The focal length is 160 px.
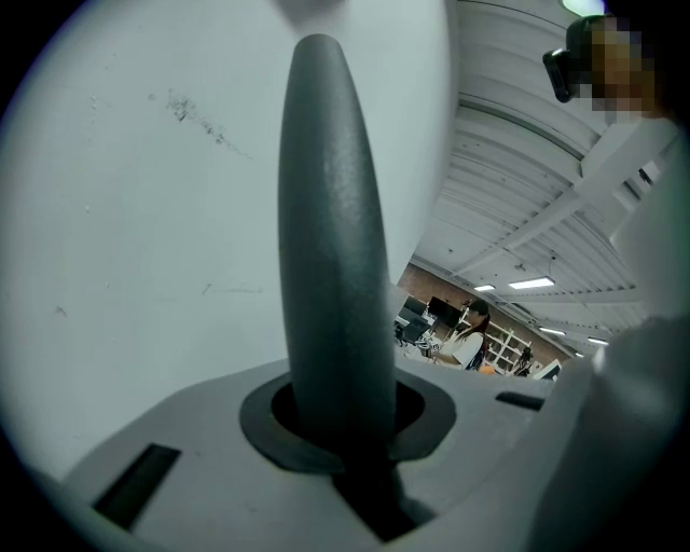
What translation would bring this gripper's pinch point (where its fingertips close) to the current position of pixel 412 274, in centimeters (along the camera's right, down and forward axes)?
(262.4, -7.3, 608.1)

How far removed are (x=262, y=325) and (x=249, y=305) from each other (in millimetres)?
58

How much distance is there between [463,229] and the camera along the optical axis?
2826 millimetres

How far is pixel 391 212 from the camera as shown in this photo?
0.591 metres

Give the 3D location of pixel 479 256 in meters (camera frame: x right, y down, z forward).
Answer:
(3.231, -0.458, 3.296)

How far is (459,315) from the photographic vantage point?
5.196 m

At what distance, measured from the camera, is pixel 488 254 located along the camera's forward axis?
9.330 feet

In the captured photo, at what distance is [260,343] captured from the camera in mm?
275

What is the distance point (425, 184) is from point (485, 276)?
4832 millimetres

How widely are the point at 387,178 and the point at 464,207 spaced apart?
270.6 cm

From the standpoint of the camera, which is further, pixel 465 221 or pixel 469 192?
pixel 465 221

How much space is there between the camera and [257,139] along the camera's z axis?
12.7 centimetres

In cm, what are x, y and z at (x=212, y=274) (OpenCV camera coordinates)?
(-15.2, -0.1, 15.6)

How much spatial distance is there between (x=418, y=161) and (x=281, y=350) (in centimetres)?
86.4

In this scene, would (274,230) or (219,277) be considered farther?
(274,230)

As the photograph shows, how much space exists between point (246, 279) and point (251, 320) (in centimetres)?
7.8

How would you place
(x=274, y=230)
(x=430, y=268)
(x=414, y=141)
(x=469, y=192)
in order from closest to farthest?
(x=274, y=230) → (x=414, y=141) → (x=469, y=192) → (x=430, y=268)

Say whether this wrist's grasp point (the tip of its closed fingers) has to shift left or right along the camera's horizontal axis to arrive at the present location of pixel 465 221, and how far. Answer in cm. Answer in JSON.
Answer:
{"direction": "right", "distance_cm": 221.3}

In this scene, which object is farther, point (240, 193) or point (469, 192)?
point (469, 192)

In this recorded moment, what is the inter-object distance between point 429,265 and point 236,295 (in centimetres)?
662.8

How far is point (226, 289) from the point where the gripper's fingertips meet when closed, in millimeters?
177

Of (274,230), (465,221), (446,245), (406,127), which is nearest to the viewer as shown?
(274,230)

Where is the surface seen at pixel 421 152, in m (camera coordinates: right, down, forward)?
(0.322, -0.527, 0.566)

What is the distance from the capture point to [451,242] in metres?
3.665

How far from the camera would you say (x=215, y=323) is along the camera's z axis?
0.585 feet

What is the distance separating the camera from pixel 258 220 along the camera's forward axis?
0.178 metres
